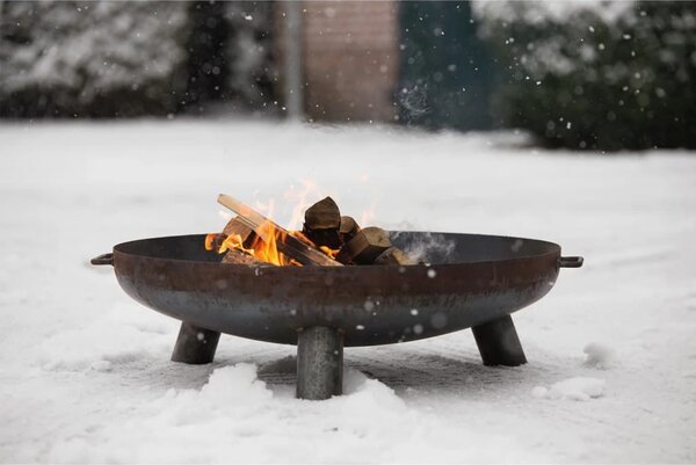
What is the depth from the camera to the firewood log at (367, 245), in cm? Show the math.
Edges: (344, 264), (382, 229)
Physical size across the line of sight ≈ 16.5 cm
Apparent size = √((382 − 344)² + (264 − 229)²) = 52 px
Focal length ≈ 900 px
Depth = focal length × physical size / apparent size = 900 × 16.5 / 52 = 285.6 cm
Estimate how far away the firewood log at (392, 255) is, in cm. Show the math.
Edges: (375, 259), (414, 260)
Physical size across the line of sight ≈ 12.3 cm
Apparent size = √((414 − 375)² + (260 − 259)²) = 39 px
Depth = focal length × physical size / apparent size = 900 × 12.3 / 39 = 283.8 cm
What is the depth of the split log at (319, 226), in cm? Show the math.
Edges: (328, 196), (328, 247)
Physical size across the line of sight ≈ 16.7 cm
Apparent size = 247 − 196 = 51 px
Depth = focal length × physical size / apparent size = 900 × 16.7 / 51 = 294.7 cm
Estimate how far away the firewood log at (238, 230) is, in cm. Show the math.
Edges: (226, 224), (254, 240)
Physical size across the line of sight ≈ 10.3 cm
Apparent size = √((254 − 226)² + (240 − 224)²) = 32 px
Depth = focal length × physical size / apparent size = 900 × 10.3 / 32 = 289.7 cm
